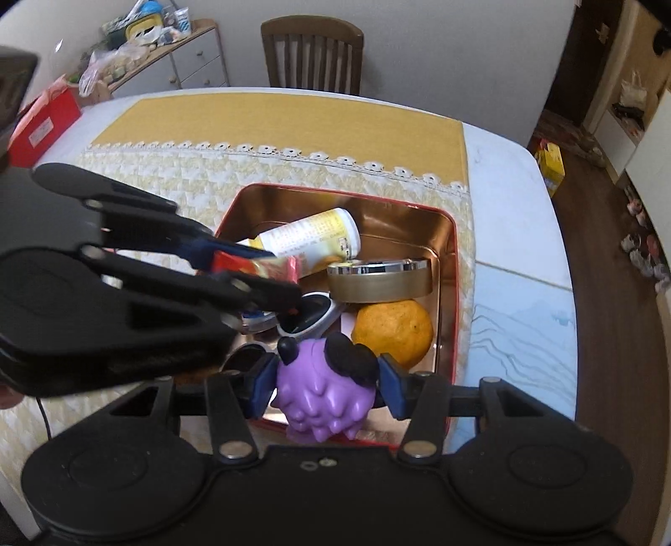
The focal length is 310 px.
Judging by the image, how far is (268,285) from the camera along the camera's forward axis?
0.143 meters

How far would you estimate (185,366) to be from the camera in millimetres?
86

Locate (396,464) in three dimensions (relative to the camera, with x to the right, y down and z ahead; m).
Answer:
(0.013, 0.035, 0.053)

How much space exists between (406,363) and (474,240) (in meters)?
0.180

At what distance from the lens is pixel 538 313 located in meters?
0.253

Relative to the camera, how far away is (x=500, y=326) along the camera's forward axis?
0.814 feet

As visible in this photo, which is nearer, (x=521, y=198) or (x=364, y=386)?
(x=364, y=386)

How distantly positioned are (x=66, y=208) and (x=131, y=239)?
3.6cm

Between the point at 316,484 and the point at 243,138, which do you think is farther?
the point at 243,138

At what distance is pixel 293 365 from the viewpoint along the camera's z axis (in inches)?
4.86

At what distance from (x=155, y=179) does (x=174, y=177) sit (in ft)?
0.104

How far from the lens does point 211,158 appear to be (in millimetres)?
366

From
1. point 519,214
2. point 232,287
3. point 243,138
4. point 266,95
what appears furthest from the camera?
point 266,95

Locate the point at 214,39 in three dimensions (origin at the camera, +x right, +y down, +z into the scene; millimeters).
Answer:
(-445, -955, 864)

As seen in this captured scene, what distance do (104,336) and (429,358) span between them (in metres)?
0.214

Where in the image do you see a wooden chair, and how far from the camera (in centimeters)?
(312, 54), 88.8 centimeters

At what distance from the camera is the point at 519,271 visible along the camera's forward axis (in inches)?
10.89

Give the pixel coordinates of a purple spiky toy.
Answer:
[322,395]

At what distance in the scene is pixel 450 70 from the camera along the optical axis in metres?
0.832

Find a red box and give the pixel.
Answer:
(41,121)
